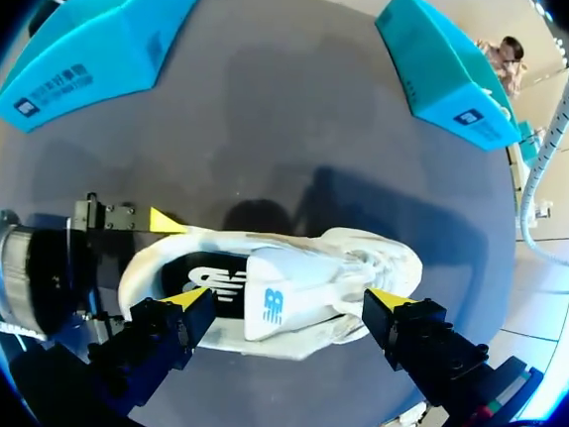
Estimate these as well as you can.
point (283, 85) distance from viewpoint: 23.9 cm
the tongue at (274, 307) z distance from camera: 11.9 cm
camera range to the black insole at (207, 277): 16.3 cm
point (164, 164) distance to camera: 20.1 cm
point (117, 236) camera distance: 18.2 cm
